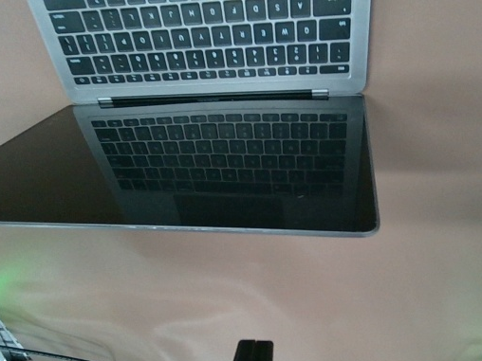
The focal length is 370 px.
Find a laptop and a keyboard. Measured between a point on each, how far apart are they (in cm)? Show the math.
Laptop: pixel (214, 117), depth ~ 32.6 cm
Keyboard: pixel (130, 43), depth ~ 33.8 cm
Offset across the image ~ 11.0 cm
Depth offset = 33.8 - 32.6 = 1.2 cm
Distance = sqrt(offset across the image**2 + depth offset**2) = sqrt(11.0**2 + 1.2**2) = 11.1 cm
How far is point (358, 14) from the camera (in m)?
0.30
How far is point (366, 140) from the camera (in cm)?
26.5
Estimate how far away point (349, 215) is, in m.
0.20
